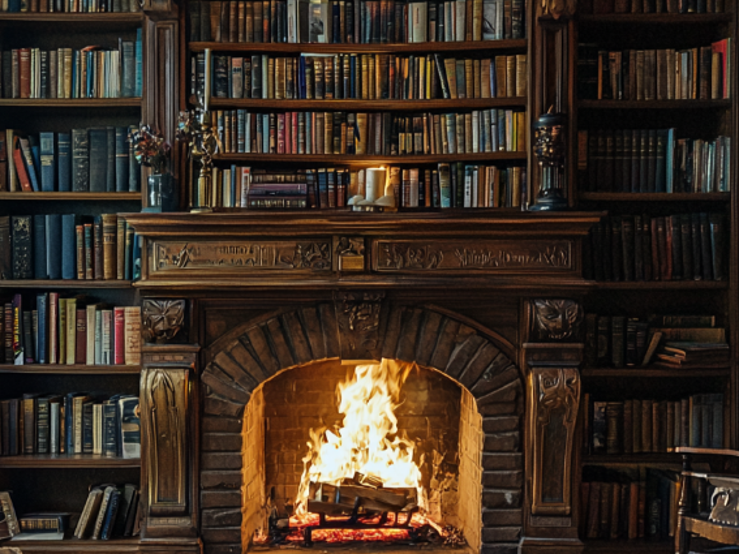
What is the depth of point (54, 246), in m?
3.861
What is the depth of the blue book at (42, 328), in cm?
387.1
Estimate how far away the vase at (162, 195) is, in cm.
356.4
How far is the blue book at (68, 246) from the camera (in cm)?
385.0
